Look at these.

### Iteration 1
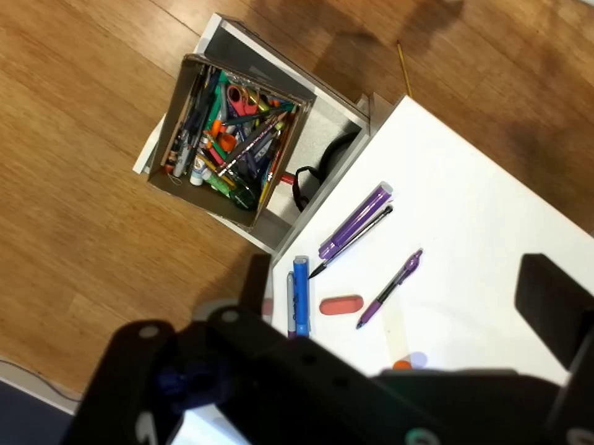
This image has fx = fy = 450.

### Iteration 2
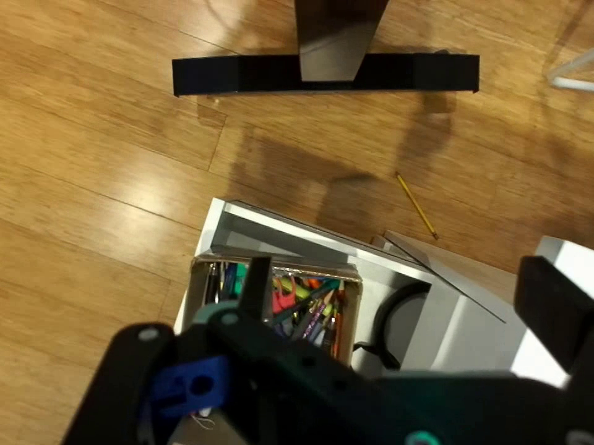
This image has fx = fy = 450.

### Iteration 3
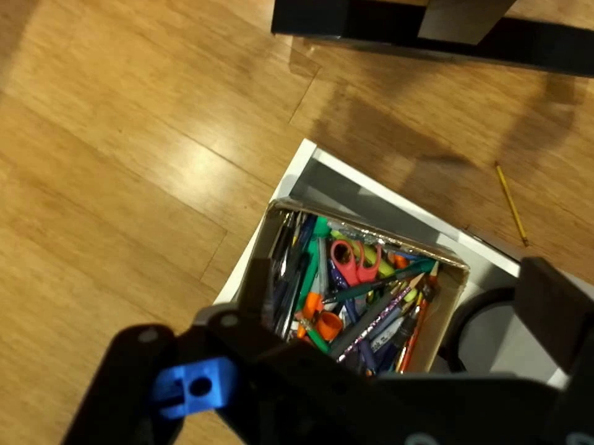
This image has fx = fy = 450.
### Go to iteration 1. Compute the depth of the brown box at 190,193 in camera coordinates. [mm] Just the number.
812

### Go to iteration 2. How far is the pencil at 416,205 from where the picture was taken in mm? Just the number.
1055

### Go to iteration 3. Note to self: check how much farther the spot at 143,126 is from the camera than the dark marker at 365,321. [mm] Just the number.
547

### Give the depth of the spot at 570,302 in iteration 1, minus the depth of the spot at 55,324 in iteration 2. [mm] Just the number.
-983

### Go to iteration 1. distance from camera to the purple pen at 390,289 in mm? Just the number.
581

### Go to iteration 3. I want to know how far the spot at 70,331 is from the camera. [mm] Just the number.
1117

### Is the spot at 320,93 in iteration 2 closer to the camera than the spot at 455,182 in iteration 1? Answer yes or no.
no

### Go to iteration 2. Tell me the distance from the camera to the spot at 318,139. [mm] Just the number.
1052

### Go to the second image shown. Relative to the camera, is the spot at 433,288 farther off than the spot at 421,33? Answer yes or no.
no

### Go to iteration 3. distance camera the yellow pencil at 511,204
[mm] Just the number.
921

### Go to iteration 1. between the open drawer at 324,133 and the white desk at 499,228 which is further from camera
open drawer

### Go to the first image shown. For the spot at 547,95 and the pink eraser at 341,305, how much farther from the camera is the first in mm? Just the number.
549

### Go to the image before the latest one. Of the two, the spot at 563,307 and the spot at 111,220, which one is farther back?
spot at 111,220

